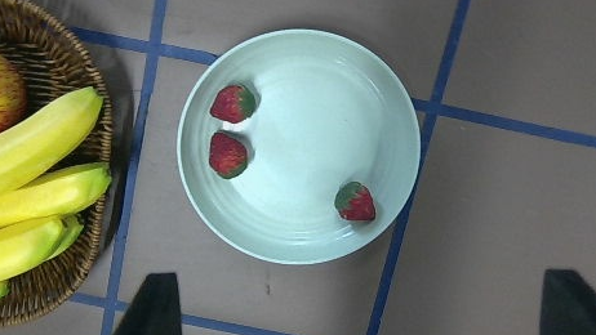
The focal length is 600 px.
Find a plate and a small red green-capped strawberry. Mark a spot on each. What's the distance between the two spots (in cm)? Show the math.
Plate: pixel (333, 121), depth ≈ 50.8 cm
Small red green-capped strawberry: pixel (352, 201), depth ≈ 49.5 cm
Difference in the image plane ≈ 6.8 cm
Depth difference = 50.8 - 49.5 = 1.3 cm
Total distance = sqrt(difference in the image plane^2 + depth difference^2) = sqrt(6.8^2 + 1.3^2) = 6.9 cm
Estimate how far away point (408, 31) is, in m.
0.50
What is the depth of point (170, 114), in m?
0.51
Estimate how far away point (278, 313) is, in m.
0.55
